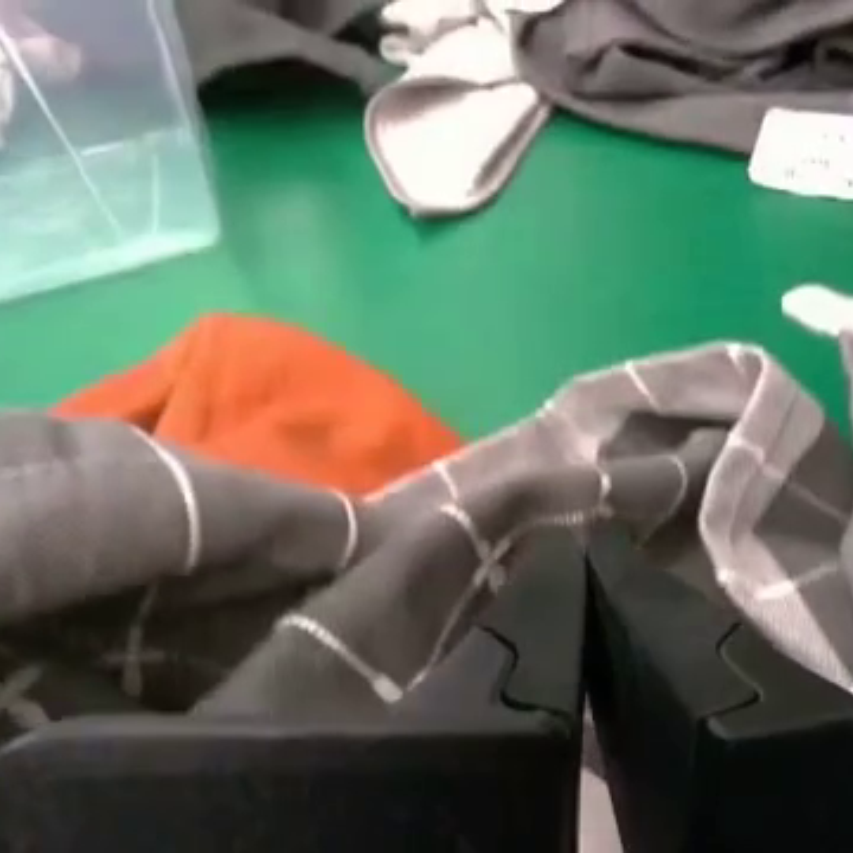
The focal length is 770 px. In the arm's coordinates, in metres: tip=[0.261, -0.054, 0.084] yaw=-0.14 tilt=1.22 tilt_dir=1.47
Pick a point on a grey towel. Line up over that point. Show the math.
Grey towel: pixel (674, 69)
Spot straight below the gripper: (593, 820)
Error right in the image: about 0.072 m
Error up in the image: about 0.334 m
Image right, in the arm's axes = (cos(yaw), sin(yaw)) = (cos(-0.14), sin(-0.14)) = (0.990, -0.140)
Image up, in the arm's axes = (-sin(yaw), cos(yaw)) = (0.140, 0.990)
Move = error right * image right + error up * image up = 0.072 * (0.990, -0.140) + 0.334 * (0.140, 0.990) = (0.118, 0.321) m
New position = tip + move = (0.261, -0.054) + (0.118, 0.321) = (0.379, 0.267) m
Length of the move = sqrt(0.118^2 + 0.321^2) = 0.342 m
Already lined up (within 0.02 m)? 0.342 >= 0.02, so no
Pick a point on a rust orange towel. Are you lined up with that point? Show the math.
Rust orange towel: pixel (252, 392)
Spot straight below the gripper: (593, 820)
Error right in the image: about -0.092 m
Error up in the image: about 0.116 m
Image right, in the arm's axes = (cos(yaw), sin(yaw)) = (cos(-0.14), sin(-0.14)) = (0.990, -0.140)
Image up, in the arm's axes = (-sin(yaw), cos(yaw)) = (0.140, 0.990)
Move = error right * image right + error up * image up = -0.092 * (0.990, -0.140) + 0.116 * (0.140, 0.990) = (-0.075, 0.128) m
New position = tip + move = (0.261, -0.054) + (-0.075, 0.128) = (0.186, 0.074) m
Length of the move = sqrt((-0.075)^2 + 0.128^2) = 0.148 m
Lined up (within 0.02 m)? 0.148 >= 0.02, so no
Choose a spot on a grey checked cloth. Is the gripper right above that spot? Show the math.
Grey checked cloth: pixel (15, 569)
Spot straight below the gripper: (593, 820)
Error right in the image: about -0.078 m
Error up in the image: about -0.002 m
Image right, in the arm's axes = (cos(yaw), sin(yaw)) = (cos(-0.14), sin(-0.14)) = (0.990, -0.140)
Image up, in the arm's axes = (-sin(yaw), cos(yaw)) = (0.140, 0.990)
Move = error right * image right + error up * image up = -0.078 * (0.990, -0.140) + (-0.002) * (0.140, 0.990) = (-0.077, 0.009) m
New position = tip + move = (0.261, -0.054) + (-0.077, 0.009) = (0.184, -0.045) m
Length of the move = sqrt((-0.077)^2 + 0.009^2) = 0.078 m
Lined up (within 0.02 m)? 0.078 >= 0.02, so no
